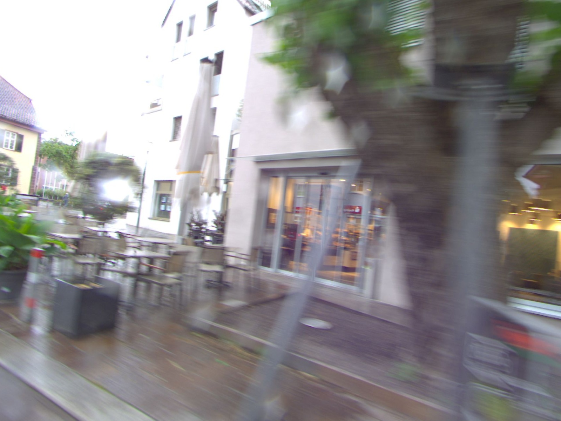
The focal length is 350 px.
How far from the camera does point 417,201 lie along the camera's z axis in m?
2.44

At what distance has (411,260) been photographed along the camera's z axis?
9.59 ft

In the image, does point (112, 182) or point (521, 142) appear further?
point (112, 182)

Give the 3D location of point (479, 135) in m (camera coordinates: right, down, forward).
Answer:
(1.18, -0.43, 2.06)

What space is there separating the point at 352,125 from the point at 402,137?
0.33 meters

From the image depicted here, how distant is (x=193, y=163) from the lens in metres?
5.83

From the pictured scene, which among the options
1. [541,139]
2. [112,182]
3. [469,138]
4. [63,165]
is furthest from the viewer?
[63,165]

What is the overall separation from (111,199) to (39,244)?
5.19 ft

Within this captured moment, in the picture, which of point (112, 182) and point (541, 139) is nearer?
point (541, 139)

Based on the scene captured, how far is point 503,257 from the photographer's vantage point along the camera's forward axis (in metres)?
3.01

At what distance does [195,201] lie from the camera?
602 cm

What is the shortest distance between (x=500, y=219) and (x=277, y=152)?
7359 millimetres

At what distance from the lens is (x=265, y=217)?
1005 cm

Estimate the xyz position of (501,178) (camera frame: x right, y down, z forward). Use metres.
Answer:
(1.54, -0.22, 2.41)

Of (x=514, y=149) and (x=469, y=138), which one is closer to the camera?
(x=469, y=138)

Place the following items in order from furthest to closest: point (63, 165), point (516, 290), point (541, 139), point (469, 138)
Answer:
1. point (63, 165)
2. point (516, 290)
3. point (541, 139)
4. point (469, 138)

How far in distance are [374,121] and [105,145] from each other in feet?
28.7

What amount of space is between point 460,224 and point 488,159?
0.62m

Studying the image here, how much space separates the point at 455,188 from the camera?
2438 mm

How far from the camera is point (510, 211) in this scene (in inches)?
98.3

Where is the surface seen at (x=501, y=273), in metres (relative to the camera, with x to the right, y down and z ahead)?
(1.94, 0.53, 3.01)

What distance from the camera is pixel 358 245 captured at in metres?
7.74

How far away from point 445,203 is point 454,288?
0.75m
